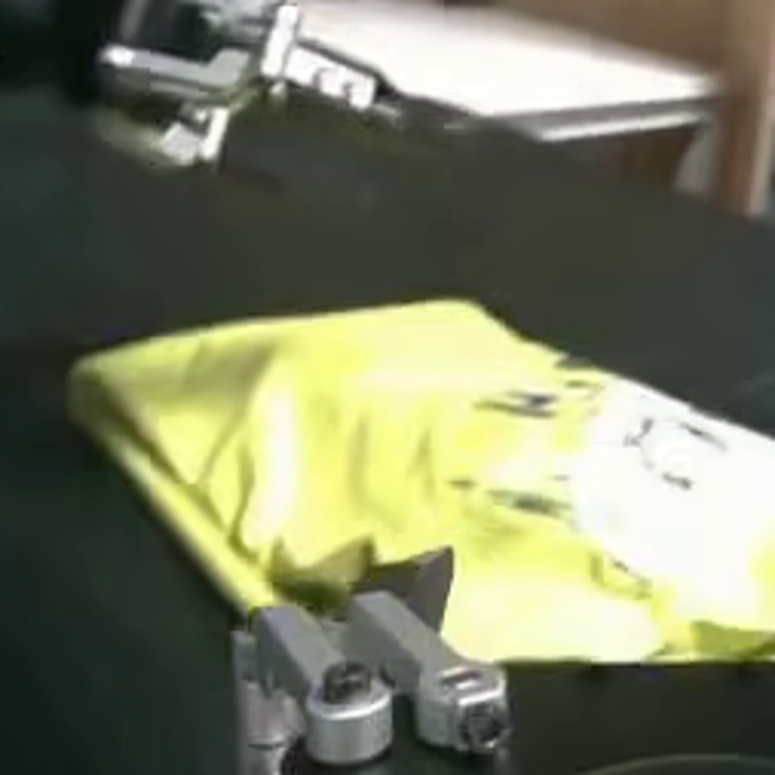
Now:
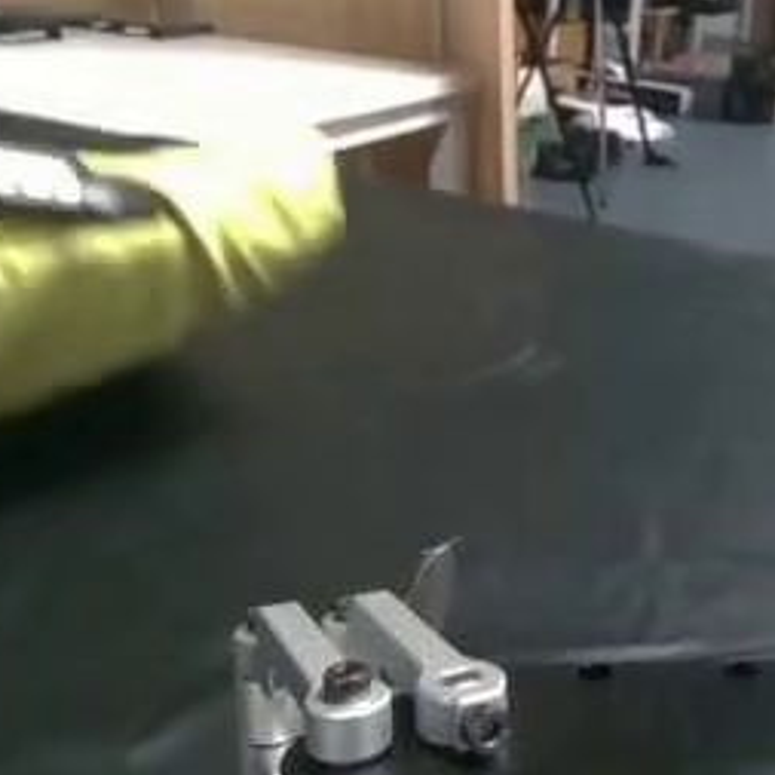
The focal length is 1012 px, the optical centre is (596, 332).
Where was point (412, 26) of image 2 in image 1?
[686, 22]
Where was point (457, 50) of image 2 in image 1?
[727, 52]
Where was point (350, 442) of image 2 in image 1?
hidden
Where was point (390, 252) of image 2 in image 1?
[641, 249]
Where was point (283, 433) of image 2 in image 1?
hidden
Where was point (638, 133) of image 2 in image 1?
out of view
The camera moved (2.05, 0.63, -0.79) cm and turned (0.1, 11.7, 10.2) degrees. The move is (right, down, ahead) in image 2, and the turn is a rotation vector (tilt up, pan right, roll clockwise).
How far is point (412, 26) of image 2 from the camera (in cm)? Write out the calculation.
In image 1: (686, 22)
Lens distortion: small
With the camera's turn undone = (686, 22) rotated by (-0.1, -11.7, -10.2) degrees = (423, 29)
Shift in x = 423 - 412 = 11 px
Pixels from centre = 423 - 596 = -173 px
Depth = (focal length · move right - pixels from centre · move ahead) / shift = (1012 · 2.05 - (-173) · (-0.79)) / 11 = (2074.6 - 136.67) / 11 = 1937.93 / 11 = 176.2 cm
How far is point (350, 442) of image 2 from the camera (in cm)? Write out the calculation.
In image 1: hidden, so can't triangulate
Estimated depth ≈ 44.3 cm
